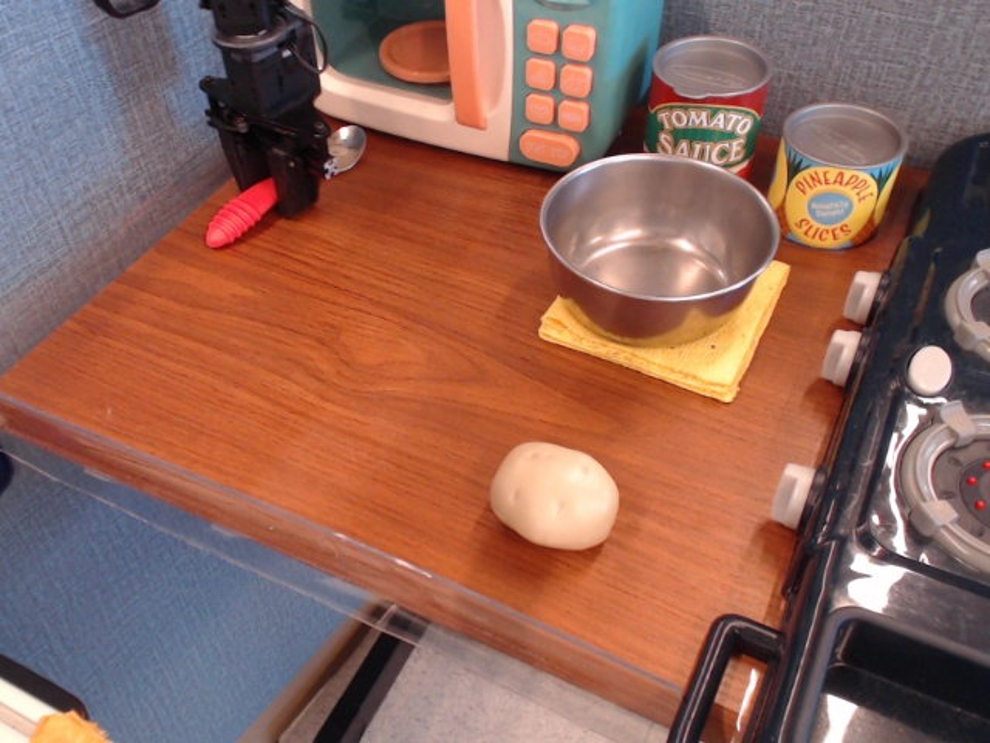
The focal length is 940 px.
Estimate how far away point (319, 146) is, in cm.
52.1
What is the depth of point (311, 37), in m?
0.527
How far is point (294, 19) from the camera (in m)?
0.518
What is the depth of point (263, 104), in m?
0.521
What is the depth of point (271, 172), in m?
0.590
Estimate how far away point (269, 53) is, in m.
0.509
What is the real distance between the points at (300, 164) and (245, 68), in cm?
5.9
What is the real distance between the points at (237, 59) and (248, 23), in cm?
2.3
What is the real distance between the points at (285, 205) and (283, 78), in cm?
7.3
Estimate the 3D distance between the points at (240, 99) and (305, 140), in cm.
4.2
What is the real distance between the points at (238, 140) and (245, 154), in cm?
1.2
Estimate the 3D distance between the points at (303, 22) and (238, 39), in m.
0.041
